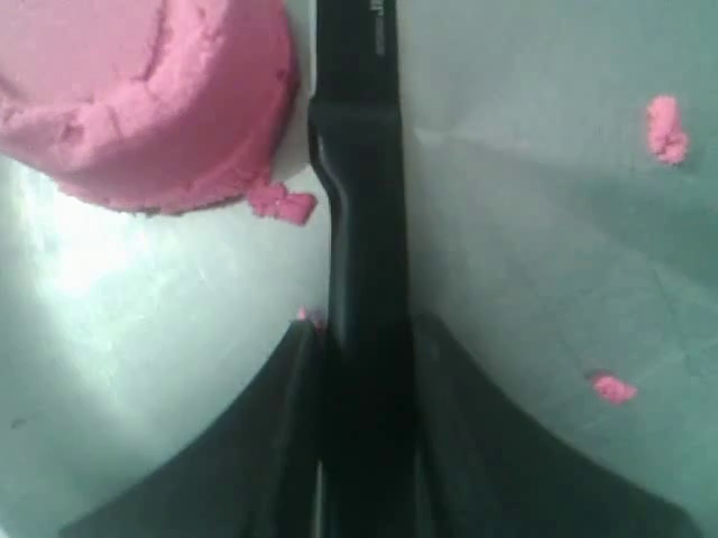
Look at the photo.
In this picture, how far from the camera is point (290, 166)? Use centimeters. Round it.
about 13 centimeters
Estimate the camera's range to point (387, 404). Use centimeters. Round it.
about 11 centimeters
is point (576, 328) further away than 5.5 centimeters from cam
yes
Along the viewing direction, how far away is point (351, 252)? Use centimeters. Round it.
about 11 centimeters
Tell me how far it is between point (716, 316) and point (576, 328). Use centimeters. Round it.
about 3 centimeters
